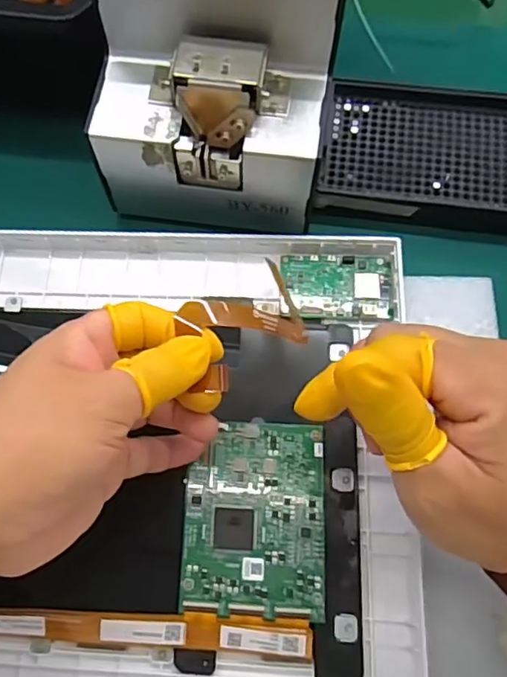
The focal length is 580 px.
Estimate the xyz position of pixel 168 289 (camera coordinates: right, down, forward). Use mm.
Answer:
(-53, -30, 348)

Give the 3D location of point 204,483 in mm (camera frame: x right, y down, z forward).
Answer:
(-26, 75, 296)

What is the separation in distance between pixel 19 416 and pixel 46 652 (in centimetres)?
15.2

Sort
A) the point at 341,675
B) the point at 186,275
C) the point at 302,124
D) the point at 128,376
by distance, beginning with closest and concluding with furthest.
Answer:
the point at 128,376 → the point at 341,675 → the point at 302,124 → the point at 186,275

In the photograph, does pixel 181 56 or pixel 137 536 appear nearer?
pixel 181 56

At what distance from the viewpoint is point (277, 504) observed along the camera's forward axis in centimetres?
29.3

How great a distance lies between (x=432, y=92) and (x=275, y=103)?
5.85 inches

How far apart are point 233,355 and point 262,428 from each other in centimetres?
4.7

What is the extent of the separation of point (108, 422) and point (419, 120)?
11.88 inches

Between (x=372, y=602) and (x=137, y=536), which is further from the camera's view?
(x=137, y=536)

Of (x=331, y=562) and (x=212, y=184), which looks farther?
(x=212, y=184)

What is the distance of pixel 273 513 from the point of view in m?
0.291

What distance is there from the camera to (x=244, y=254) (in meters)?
0.351

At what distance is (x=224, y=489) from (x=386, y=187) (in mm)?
213

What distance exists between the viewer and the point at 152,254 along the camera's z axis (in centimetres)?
35.1

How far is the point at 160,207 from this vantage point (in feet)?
1.182

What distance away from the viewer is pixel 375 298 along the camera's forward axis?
339 millimetres

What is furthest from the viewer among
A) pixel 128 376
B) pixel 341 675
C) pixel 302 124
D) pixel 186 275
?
pixel 186 275

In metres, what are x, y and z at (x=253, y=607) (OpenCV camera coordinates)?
(-0.001, 0.130, 0.276)

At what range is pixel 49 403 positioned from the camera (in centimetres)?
19.7

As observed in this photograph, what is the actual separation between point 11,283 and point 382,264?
22.5 cm

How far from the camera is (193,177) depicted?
0.323 meters

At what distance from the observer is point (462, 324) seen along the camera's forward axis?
34.2cm
